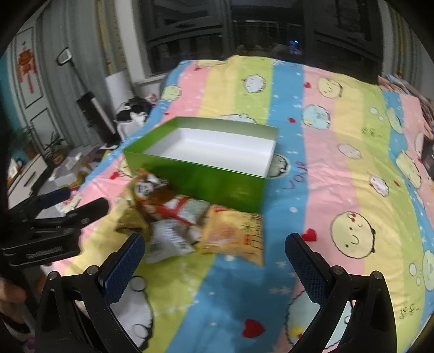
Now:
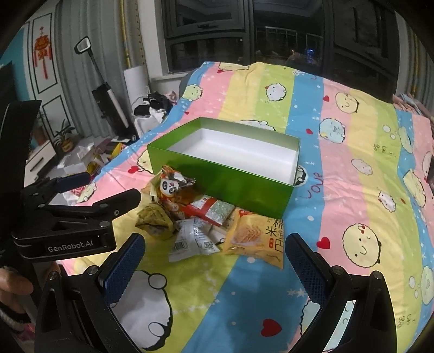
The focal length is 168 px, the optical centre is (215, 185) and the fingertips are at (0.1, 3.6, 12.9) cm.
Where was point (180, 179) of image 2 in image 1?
[153, 181]
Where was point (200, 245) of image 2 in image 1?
[175, 245]
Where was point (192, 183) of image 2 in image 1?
[165, 183]
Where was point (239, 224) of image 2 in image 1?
[215, 221]
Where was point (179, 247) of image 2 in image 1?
[155, 249]
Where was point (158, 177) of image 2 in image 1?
[133, 180]
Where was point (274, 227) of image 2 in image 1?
[251, 223]
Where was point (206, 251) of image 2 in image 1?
[182, 251]
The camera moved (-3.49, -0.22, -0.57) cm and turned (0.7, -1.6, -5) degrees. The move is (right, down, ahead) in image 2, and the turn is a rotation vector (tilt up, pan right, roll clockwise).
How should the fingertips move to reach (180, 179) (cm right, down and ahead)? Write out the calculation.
Match in image 1: (153, 181)
Lens distortion: too large to triangulate
Depth: about 27.4 cm
Right of the camera: about -5.9 cm
Down from the camera: about -1.0 cm
From the fingertips = (right, down, depth) - fingertips = (-5.9, -1.0, 27.4) - (0.1, 3.6, 12.9) = (-6.0, -4.6, 14.5) cm
Between the fingers? no
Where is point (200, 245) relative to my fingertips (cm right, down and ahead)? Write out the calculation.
Match in image 1: (175, 245)
Lens distortion: too large to triangulate
Depth: about 21.5 cm
Right of the camera: about -2.0 cm
Down from the camera: about 7.9 cm
From the fingertips = (right, down, depth) - fingertips = (-2.0, 7.9, 21.5) - (0.1, 3.6, 12.9) = (-2.1, 4.3, 8.6) cm
Between the fingers? no
